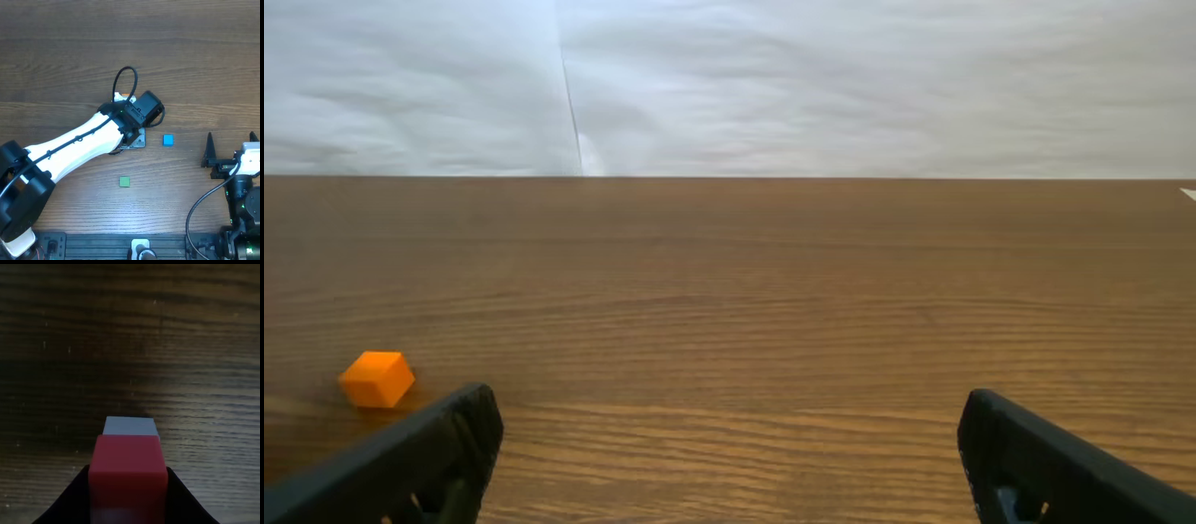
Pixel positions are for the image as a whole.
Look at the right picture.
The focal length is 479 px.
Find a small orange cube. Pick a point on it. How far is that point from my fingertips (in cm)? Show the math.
Where the fingertips would meet: pixel (729, 413), depth ~ 9.9 cm
Small orange cube: pixel (375, 380), depth ~ 30.6 cm
Forward = object depth - fingertip depth = 30.6 - 9.9 = 20.7 cm
Right of the fingertips ~ -22.8 cm
Down from the fingertips ~ 4.3 cm
Total distance = sqrt(forward**2 + right**2 + down**2) = sqrt(20.7**2 + (-22.8)**2 + 4.3**2) = 31.1 cm
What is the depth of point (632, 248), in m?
0.491
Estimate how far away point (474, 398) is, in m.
0.090
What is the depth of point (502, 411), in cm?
31.6
